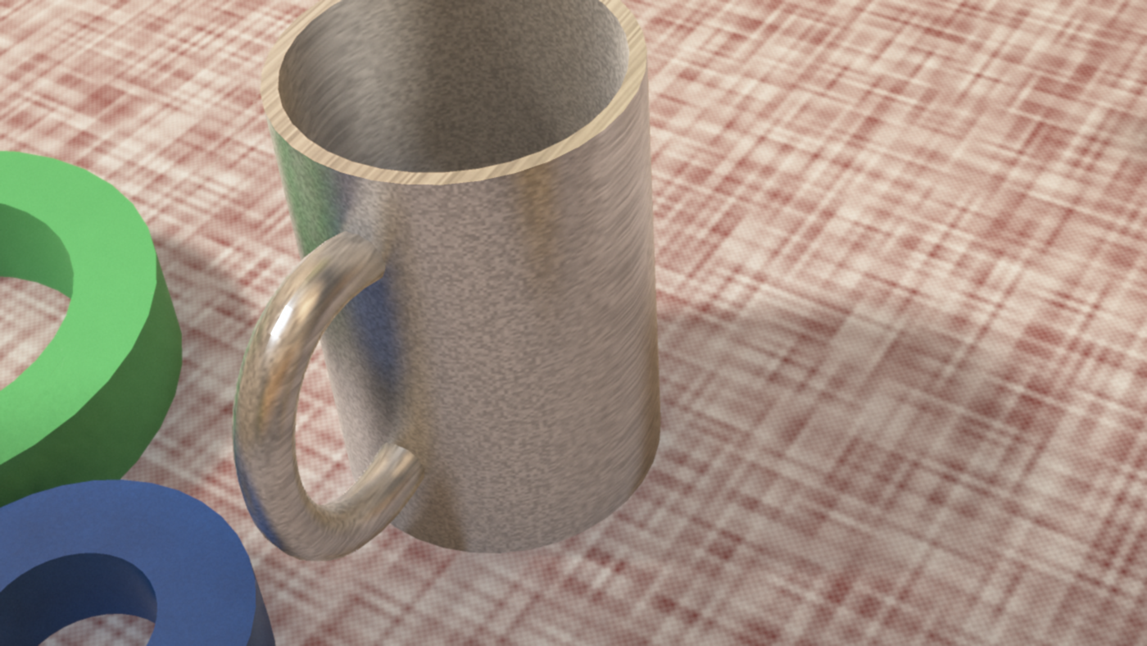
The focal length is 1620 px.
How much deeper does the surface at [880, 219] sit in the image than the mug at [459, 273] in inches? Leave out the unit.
4.5

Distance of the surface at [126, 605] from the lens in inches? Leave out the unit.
12.1

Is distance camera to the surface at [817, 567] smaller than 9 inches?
no

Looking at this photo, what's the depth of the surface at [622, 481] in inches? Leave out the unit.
12.5

